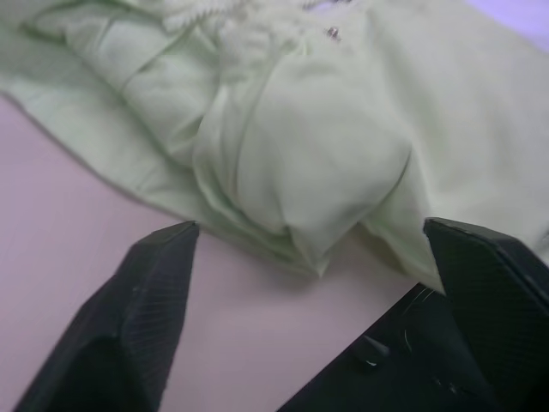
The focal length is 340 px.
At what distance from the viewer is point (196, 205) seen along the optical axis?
0.153 m

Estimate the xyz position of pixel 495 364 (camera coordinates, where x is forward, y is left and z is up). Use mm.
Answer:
(70, -46, -33)

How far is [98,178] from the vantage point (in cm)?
15.8

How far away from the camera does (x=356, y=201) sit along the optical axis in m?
0.114

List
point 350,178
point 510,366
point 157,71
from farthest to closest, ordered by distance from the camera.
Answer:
point 157,71, point 350,178, point 510,366

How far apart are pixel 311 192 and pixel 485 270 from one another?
0.056 meters

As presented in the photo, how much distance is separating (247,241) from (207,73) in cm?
7.8

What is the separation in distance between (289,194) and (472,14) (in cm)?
18.8

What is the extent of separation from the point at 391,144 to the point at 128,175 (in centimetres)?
11.7

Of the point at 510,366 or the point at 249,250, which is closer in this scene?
the point at 510,366

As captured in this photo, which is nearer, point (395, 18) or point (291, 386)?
point (291, 386)

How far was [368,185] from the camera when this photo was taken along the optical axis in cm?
11.3

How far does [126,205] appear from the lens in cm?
15.4

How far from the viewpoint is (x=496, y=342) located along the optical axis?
0.229 feet

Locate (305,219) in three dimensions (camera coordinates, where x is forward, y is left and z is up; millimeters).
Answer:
(114, -10, -4)

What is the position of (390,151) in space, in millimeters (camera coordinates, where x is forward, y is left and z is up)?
(114, -39, 19)

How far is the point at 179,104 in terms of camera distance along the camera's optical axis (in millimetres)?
148

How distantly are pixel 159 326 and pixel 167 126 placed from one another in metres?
0.106

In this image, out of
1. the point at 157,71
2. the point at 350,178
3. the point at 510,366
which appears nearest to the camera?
the point at 510,366

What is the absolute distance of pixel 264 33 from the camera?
0.140 metres

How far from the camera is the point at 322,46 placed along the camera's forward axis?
139 mm

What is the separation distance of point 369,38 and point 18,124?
185mm
